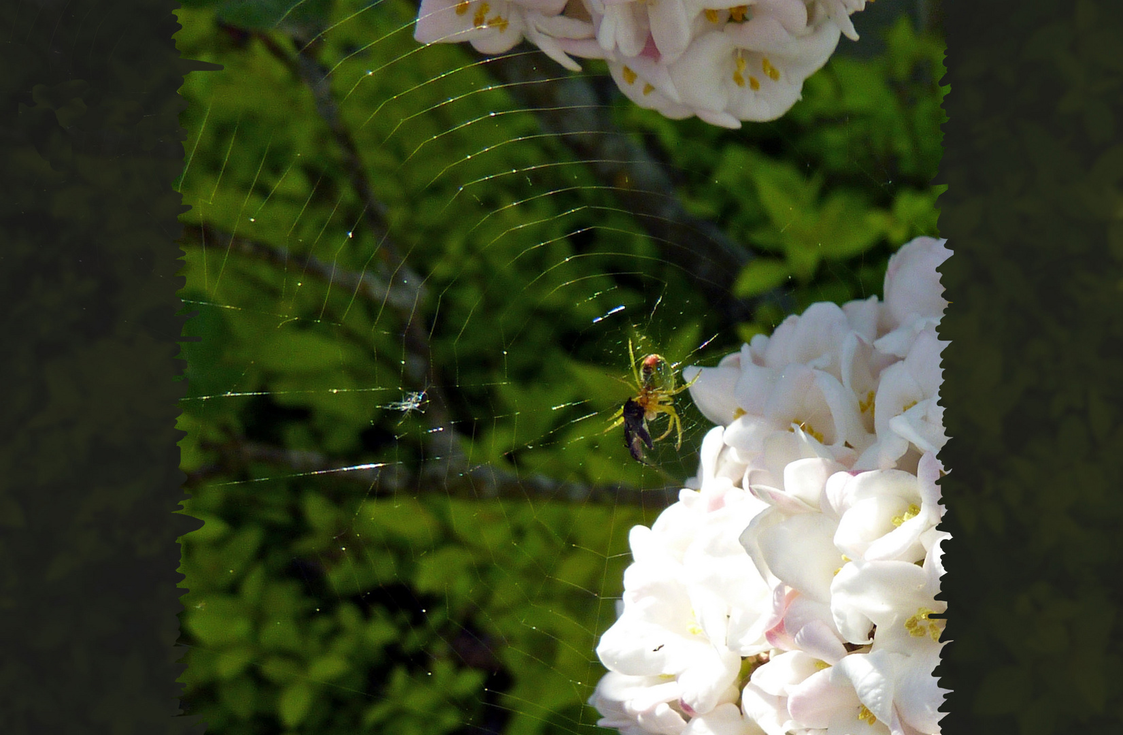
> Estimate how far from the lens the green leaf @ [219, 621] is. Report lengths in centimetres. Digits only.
22.6
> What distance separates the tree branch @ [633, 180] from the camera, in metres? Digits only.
0.223
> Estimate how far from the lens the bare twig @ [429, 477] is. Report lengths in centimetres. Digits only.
23.4
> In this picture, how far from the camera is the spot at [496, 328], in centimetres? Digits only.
23.2
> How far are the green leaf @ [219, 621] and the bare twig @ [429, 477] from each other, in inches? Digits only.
2.0
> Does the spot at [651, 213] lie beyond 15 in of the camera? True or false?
False.
